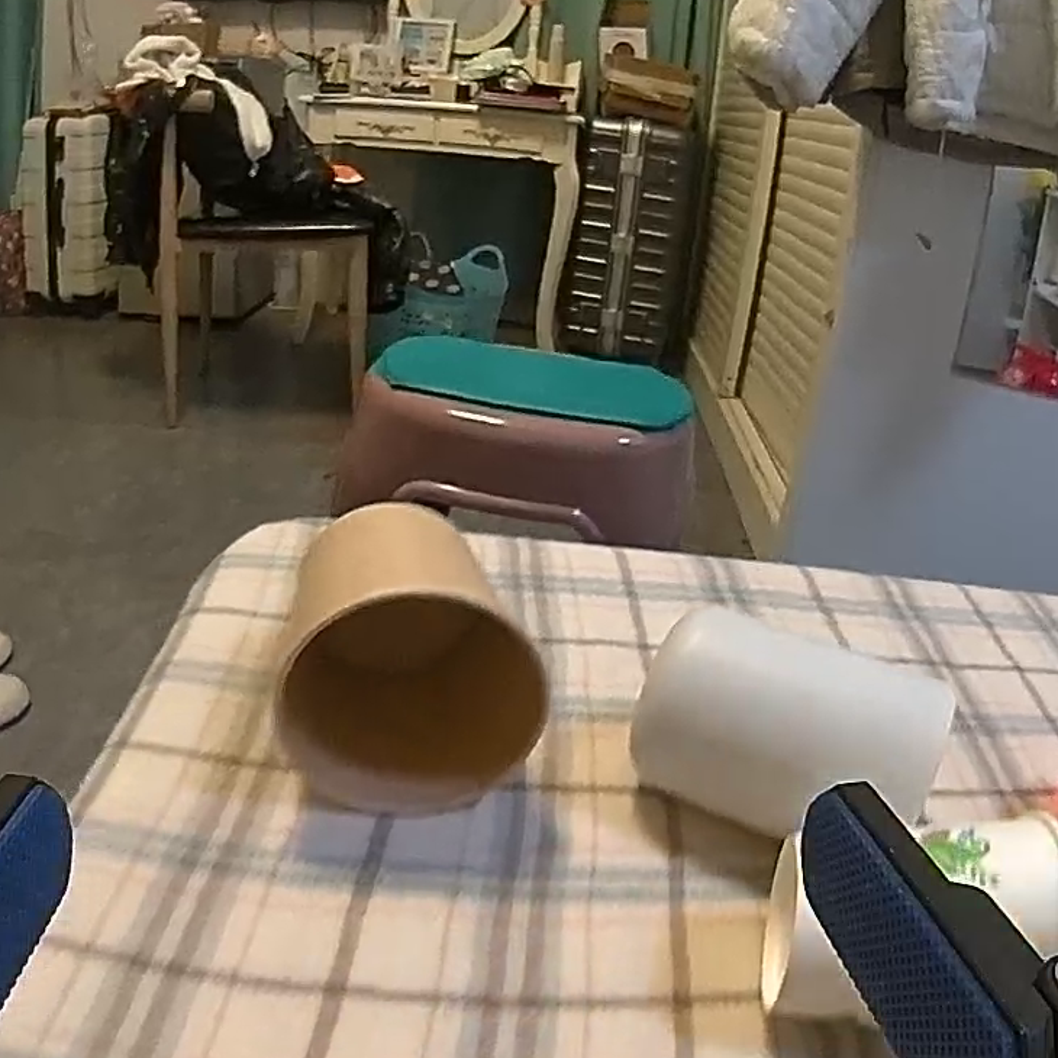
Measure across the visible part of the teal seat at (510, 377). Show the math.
Actual span ≈ 30.6 cm
Edge pixels: (380, 358), (691, 405)
Apparent span = √((691 − 380)² + (405 − 358)²) = 315 px
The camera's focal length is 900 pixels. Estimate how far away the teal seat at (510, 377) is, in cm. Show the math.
Distance = focal length × actual span ÷ apparent span = 900 × 30.6 ÷ 315 = 87.4 cm
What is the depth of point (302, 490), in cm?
166.7
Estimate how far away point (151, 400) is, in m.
2.022
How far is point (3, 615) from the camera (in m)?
1.214
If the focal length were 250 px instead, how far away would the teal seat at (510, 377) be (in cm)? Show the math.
Distance = focal length × actual span ÷ apparent span = 250 × 30.6 ÷ 315 = 24.3 cm
